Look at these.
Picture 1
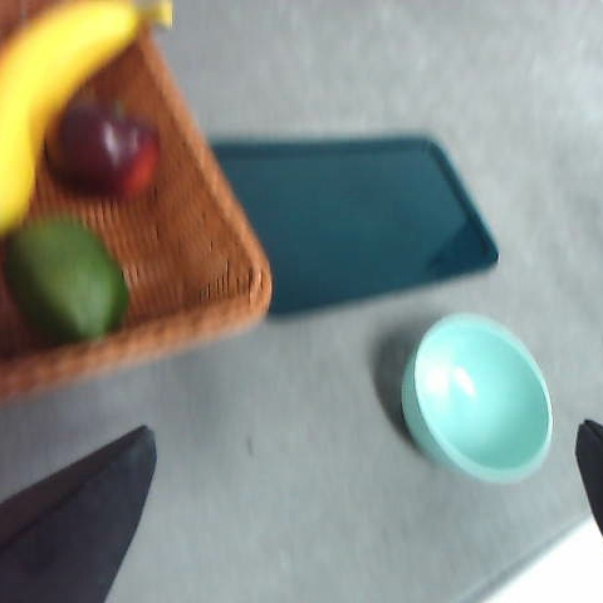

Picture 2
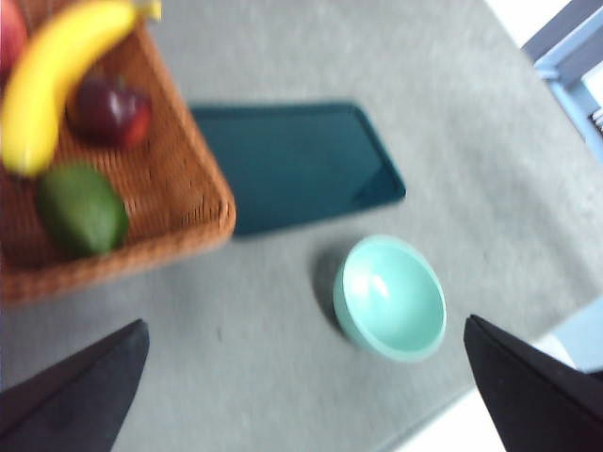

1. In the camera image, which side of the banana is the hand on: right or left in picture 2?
Right.
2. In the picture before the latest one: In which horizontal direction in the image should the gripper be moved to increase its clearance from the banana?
Right.
